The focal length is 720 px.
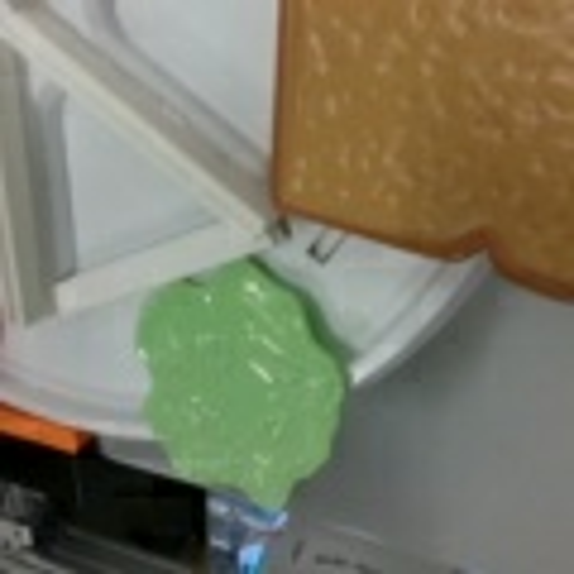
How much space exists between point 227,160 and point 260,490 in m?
0.097

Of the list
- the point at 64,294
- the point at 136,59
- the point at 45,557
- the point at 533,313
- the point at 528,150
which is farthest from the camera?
the point at 45,557

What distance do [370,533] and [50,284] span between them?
19.6 cm

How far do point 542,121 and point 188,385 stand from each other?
0.420 ft

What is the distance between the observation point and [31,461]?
1.295 feet

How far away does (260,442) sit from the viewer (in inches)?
8.26

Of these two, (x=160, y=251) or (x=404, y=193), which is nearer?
(x=404, y=193)

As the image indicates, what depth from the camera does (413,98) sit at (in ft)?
0.474

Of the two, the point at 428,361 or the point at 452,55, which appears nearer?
the point at 452,55

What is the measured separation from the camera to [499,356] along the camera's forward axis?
0.918 feet

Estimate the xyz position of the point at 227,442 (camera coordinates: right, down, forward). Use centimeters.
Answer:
(-2.5, 4.0, 21.6)

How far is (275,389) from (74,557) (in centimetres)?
56.9

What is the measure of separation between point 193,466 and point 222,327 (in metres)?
0.048

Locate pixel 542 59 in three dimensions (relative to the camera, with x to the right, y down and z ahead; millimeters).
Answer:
(41, -44, 129)

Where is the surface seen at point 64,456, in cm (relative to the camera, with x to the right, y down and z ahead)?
(-13.0, 7.8, 38.6)

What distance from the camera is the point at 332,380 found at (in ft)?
0.631

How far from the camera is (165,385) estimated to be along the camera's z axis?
0.221 m

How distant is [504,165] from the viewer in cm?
14.0

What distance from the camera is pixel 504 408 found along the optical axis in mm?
287

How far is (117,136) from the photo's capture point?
19.9cm

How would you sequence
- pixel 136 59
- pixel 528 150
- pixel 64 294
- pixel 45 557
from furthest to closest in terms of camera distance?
pixel 45 557 → pixel 64 294 → pixel 136 59 → pixel 528 150

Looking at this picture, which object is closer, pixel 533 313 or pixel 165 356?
pixel 165 356

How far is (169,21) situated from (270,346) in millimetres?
86
